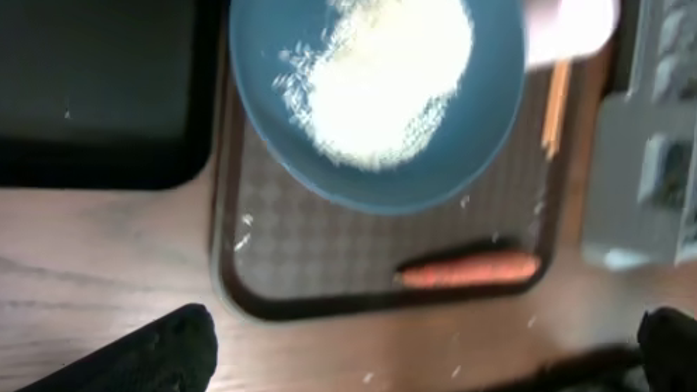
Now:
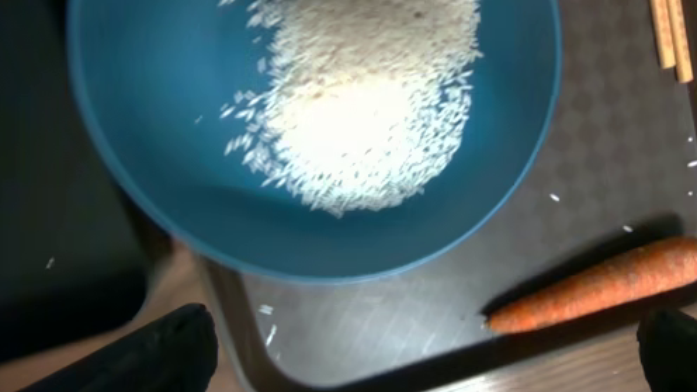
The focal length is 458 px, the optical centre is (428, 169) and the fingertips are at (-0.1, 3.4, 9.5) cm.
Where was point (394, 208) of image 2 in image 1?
[373, 174]
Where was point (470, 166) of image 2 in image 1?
[429, 164]
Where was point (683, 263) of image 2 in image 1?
[523, 264]
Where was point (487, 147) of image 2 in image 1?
[445, 155]
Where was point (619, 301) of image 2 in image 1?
[485, 279]
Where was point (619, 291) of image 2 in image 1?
[487, 272]
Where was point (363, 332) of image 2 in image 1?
[311, 260]
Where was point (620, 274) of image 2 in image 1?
[491, 261]
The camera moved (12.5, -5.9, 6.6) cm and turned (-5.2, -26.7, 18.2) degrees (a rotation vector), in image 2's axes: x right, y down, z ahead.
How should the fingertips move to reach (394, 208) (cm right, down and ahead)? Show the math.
Same point in image 1: (373, 174)
Lens distortion: small
With the camera's turn undone = (373, 174) rotated by (5.2, 26.7, -18.2) degrees = (587, 114)
Shift in x = 587 - 394 = 193 px
Pixels from centre = 587 - 428 = 159 px
Depth = (focal length · move right - pixels from centre · move ahead) / shift = (458 · 12.5 - 159 · 6.6) / 193 = (5725 - 1049.4) / 193 = 4675.6 / 193 = 24.2 cm
Right of the camera = (x - centre x) · depth / focal length = (394 - 428) · 24.2 / 458 = -1.8 cm
Down from the camera = (y - centre y) · depth / focal length = (208 - 169) · 24.2 / 458 = 2.1 cm
From the fingertips = (right, down, depth) - fingertips = (-1.8, 2.1, 24.2) - (-0.1, 3.4, 9.5) = (-1.7, -1.3, 14.7) cm
Between the fingers? no
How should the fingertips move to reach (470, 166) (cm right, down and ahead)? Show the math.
Same point in image 1: (429, 164)
Lens distortion: small
With the camera's turn undone = (429, 164) rotated by (5.2, 26.7, -18.2) degrees = (647, 82)
Shift in x = 647 - 470 = 177 px
Pixels from centre = 647 - 428 = 219 px
Depth = (focal length · move right - pixels from centre · move ahead) / shift = (458 · 12.5 - 219 · 6.6) / 177 = (5725 - 1445.4) / 177 = 4279.6 / 177 = 24.2 cm
Right of the camera = (x - centre x) · depth / focal length = (470 - 428) · 24.2 / 458 = 2.2 cm
Down from the camera = (y - centre y) · depth / focal length = (166 - 169) · 24.2 / 458 = -0.2 cm
From the fingertips = (right, down, depth) - fingertips = (2.2, -0.2, 24.2) - (-0.1, 3.4, 9.5) = (2.3, -3.6, 14.7) cm
Between the fingers? no
